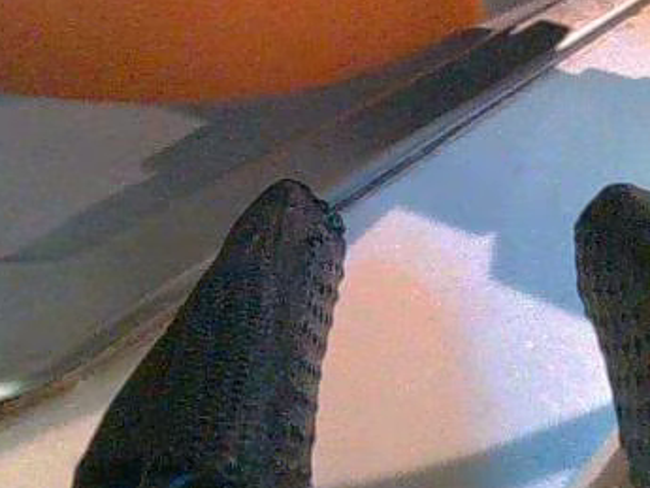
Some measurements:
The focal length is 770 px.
Of the two, the spot at (x=232, y=304) and the spot at (x=417, y=270), the farther is the spot at (x=417, y=270).
Measured point to point, the spot at (x=255, y=283) and the spot at (x=590, y=428) are 8.8 cm apart.
Along the camera's viewing axis, the spot at (x=255, y=283) is 7.9 cm out.
Between the spot at (x=460, y=127) and the spot at (x=110, y=276), the one lying at greater depth is the spot at (x=460, y=127).
The spot at (x=590, y=428) lies at roughly 14.0 cm from the camera.
The distance between the camera and the spot at (x=613, y=196) comes out to 9.5 cm.
